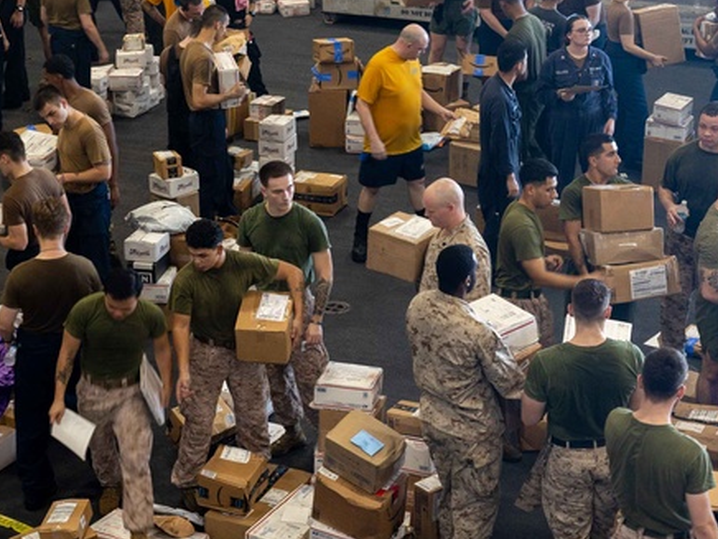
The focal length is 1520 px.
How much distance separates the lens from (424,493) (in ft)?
24.6

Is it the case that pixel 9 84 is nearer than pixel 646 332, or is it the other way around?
pixel 646 332

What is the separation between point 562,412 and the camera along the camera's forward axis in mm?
6858

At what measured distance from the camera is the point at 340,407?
27.4ft

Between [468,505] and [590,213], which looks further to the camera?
[590,213]

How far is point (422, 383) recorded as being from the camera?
7284mm

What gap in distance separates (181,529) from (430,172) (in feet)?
20.0

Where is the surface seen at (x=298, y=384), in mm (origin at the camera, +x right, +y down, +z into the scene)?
(-351, 668, 8825)

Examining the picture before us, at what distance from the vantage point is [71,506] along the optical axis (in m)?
7.66

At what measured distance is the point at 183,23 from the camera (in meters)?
12.0

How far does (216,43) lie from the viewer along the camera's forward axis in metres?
11.4

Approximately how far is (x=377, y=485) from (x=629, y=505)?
1.43 metres

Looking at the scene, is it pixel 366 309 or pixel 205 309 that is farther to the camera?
pixel 366 309

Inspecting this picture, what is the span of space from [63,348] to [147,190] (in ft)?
17.5

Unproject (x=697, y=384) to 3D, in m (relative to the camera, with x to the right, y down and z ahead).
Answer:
(1.89, 0.64, 8.65)

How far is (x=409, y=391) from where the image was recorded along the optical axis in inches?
373

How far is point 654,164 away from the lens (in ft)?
39.9

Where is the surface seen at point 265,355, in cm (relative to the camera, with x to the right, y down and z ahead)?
(-47, 43, 771)

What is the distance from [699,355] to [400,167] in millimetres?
2622

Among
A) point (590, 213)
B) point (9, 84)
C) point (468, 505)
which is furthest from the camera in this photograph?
point (9, 84)

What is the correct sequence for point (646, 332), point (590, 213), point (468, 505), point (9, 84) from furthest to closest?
1. point (9, 84)
2. point (646, 332)
3. point (590, 213)
4. point (468, 505)

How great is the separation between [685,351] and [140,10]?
8.39m

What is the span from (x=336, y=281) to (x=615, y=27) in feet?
9.97
